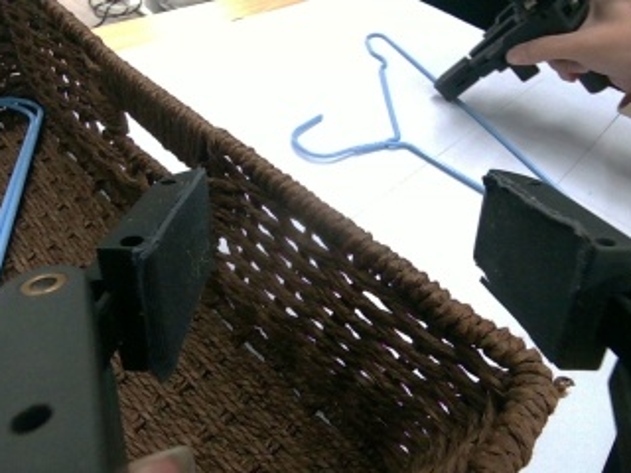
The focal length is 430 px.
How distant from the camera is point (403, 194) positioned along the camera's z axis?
339 mm

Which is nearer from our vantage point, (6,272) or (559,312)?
(559,312)

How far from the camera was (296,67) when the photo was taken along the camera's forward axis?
446 mm

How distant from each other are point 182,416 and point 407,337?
0.122m

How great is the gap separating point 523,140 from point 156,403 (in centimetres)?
39.0

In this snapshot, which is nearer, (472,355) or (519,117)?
(472,355)

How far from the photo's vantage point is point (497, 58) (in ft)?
1.258

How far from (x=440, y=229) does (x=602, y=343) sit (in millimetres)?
239

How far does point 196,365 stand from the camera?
221 millimetres

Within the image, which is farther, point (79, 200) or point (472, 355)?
point (79, 200)

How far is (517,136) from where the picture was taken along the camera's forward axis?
417 mm

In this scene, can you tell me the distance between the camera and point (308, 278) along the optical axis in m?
0.171

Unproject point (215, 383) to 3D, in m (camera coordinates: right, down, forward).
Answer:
(-0.050, 0.075, 0.217)

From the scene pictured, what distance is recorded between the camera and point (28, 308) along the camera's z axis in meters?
0.067

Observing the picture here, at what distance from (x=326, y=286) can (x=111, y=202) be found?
0.189 m

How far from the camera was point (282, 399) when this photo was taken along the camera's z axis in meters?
0.217

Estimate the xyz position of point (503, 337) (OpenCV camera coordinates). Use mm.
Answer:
(53, 29, 120)

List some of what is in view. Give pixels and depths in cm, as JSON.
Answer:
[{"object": "basket", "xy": [373, 267], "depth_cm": 14.1}]
